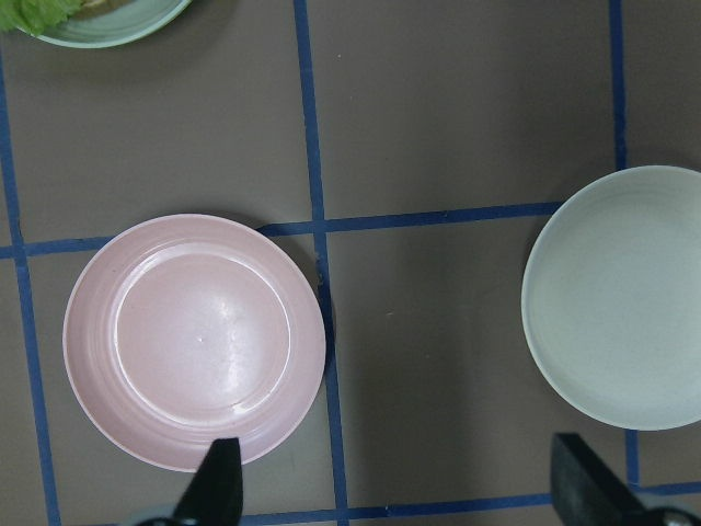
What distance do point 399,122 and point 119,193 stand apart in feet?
0.755

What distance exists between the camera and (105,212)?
40.8 cm

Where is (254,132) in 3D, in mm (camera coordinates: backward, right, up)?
(-401, -80, 103)

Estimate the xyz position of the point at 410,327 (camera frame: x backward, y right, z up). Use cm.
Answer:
(-41.4, 4.5, -5.3)

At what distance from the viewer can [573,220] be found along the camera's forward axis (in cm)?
38.8

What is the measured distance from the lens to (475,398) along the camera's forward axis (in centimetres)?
41.8

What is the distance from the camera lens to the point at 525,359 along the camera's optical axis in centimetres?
41.5

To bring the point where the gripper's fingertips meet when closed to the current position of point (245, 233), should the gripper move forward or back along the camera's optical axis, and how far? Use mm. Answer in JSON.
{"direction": "forward", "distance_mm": 232}

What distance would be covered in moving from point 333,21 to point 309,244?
0.175 meters

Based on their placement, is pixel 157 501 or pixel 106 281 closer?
pixel 106 281

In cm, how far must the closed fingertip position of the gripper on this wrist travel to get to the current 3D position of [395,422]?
27.2

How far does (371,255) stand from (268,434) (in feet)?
0.545

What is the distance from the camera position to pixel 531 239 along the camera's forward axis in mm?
407

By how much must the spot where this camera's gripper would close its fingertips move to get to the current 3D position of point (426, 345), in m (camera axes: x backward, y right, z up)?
(-0.255, 0.047, -0.010)

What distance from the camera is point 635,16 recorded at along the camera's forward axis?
1.285ft

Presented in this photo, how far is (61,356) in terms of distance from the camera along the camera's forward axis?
1.377 feet

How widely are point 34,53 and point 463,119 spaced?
341 mm

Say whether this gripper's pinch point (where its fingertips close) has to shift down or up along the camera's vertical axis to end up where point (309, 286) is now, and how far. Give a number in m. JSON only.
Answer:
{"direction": "up", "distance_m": 0.039}

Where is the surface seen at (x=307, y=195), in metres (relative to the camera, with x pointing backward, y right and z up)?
(-0.405, -0.038, 0.053)

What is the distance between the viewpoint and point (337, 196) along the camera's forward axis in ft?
1.329

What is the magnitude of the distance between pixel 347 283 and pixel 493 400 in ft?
0.507

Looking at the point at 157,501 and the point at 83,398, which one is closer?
the point at 83,398

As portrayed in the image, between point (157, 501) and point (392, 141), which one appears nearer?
point (392, 141)

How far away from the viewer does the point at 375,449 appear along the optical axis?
0.423m

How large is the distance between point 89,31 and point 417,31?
0.251 metres
